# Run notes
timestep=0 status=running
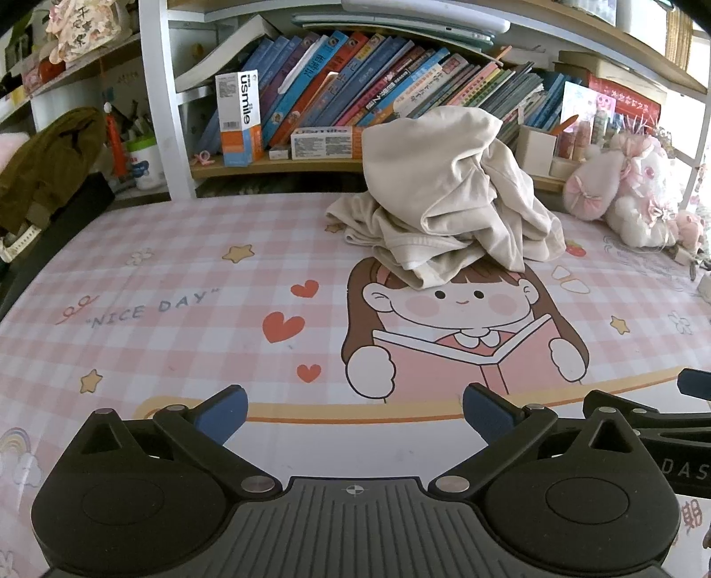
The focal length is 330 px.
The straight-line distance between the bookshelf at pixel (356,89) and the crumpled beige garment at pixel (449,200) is 30 cm.
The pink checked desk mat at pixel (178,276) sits 31 cm from the camera.
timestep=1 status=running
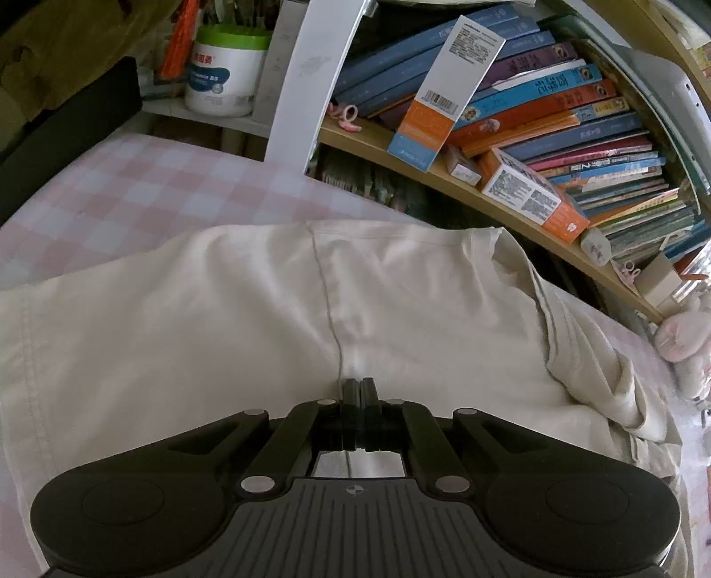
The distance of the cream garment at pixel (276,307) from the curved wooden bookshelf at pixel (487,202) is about 24 cm.
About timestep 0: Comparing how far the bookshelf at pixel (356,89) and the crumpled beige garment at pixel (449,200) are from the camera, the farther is the bookshelf.
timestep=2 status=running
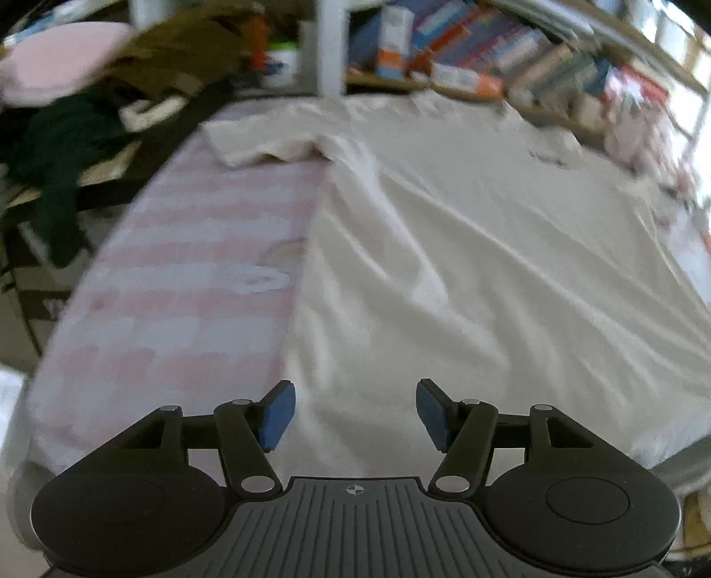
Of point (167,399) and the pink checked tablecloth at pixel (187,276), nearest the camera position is point (167,399).
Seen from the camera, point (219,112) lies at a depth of 46 cm.
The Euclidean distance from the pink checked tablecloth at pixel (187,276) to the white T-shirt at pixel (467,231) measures 23 cm.
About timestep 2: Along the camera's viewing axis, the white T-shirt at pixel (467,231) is 27 cm out.
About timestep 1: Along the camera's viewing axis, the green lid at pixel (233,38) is 23 cm out.
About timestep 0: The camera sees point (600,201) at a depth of 38 cm.
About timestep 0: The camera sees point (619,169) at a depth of 35 cm.
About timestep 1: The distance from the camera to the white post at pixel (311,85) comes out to 22 cm.
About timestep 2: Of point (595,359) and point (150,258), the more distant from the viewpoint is point (150,258).
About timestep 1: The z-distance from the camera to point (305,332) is 18 cm.
